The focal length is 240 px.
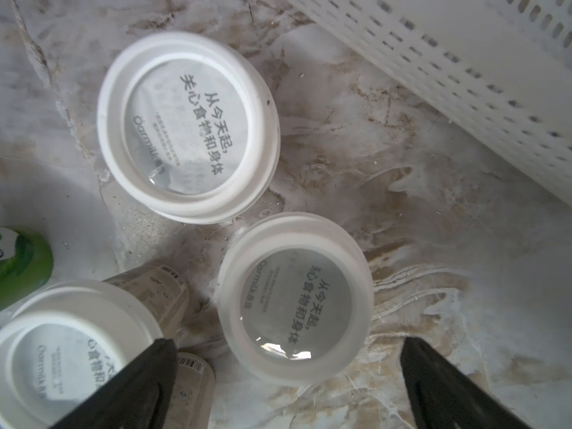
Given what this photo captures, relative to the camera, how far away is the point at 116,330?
0.10 m

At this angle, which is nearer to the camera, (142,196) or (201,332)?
(142,196)

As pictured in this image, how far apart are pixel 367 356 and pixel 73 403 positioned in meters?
0.18

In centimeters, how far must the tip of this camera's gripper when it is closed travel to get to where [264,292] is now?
2.4

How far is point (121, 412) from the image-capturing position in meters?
0.07

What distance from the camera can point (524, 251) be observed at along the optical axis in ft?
0.59

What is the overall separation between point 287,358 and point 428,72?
0.466 feet

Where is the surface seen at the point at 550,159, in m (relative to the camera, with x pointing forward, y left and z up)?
(0.118, -0.133, 0.026)

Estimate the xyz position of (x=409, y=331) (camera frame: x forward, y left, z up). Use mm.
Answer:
(186, -96, -85)

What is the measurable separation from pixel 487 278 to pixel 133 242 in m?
0.27

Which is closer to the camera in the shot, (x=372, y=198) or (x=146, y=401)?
(x=146, y=401)

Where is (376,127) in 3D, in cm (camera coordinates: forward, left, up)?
(16.8, -6.4, 5.7)

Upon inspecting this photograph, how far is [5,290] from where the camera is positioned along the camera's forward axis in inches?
5.76

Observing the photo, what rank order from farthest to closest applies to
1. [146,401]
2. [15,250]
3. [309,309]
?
[15,250], [309,309], [146,401]

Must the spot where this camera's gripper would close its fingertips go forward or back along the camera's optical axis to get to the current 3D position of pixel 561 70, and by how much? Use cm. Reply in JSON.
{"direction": "back", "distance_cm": 3.1}

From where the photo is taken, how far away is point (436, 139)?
16.9 cm

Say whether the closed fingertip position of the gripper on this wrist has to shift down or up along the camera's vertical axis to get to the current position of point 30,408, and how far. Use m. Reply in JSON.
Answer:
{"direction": "down", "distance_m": 0.031}

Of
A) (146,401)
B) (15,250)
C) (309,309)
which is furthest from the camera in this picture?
(15,250)

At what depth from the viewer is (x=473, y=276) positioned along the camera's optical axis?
0.593ft

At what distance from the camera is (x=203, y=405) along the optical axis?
0.16 meters

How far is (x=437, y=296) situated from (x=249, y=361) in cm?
15.3

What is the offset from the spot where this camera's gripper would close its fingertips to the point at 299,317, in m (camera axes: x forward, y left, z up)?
(0.011, -0.004, 0.008)

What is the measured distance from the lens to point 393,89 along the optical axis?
165 mm

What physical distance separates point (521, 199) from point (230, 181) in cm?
21.1

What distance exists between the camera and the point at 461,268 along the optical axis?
18.0 cm

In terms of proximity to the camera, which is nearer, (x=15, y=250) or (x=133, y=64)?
(x=133, y=64)

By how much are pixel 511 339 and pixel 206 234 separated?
0.819 feet
